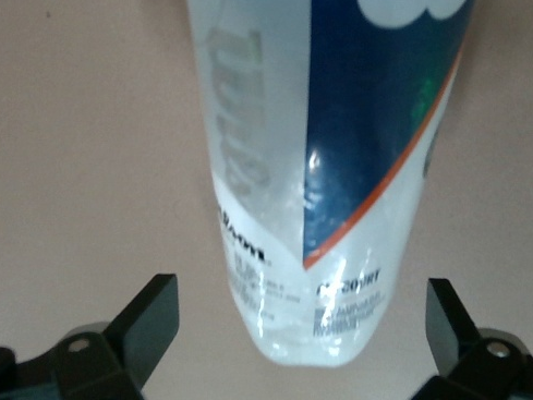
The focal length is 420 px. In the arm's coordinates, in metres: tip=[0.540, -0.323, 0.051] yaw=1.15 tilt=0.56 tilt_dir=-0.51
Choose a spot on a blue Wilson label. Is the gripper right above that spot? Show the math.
Blue Wilson label: pixel (326, 95)
Going straight down, the gripper lands at: (302, 302)
Gap right in the picture ~ 0.012 m
Gap up in the picture ~ 0.102 m
Picture right, in the arm's axes = (cos(yaw), sin(yaw)) = (cos(1.15), sin(1.15)) = (0.408, 0.913)
Picture up, in the arm's axes = (-sin(yaw), cos(yaw)) = (-0.913, 0.408)
Move = gap right * picture right + gap up * picture up = 0.012 * (0.408, 0.913) + 0.102 * (-0.913, 0.408) = (-0.088, 0.053) m
Target = tip + move = (0.540, -0.323) + (-0.088, 0.053) = (0.452, -0.270) m
Length of the move = sqrt((-0.088)**2 + 0.053**2) = 0.103 m
Lined up (within 0.02 m)? 0.103 >= 0.02, so no
